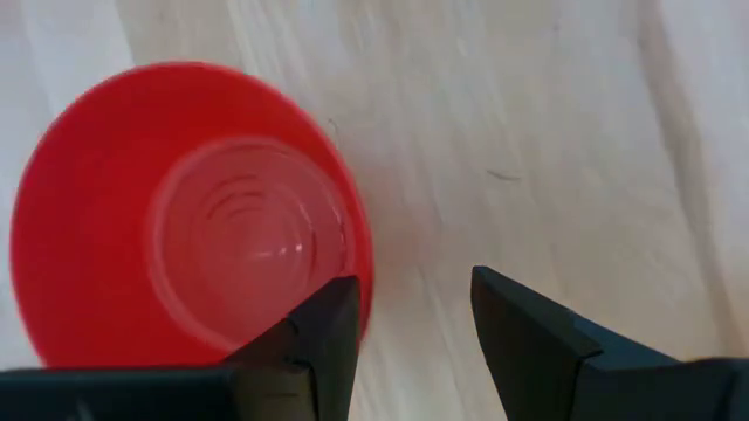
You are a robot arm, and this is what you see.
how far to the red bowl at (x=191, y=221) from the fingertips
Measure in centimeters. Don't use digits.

Ten centimetres.

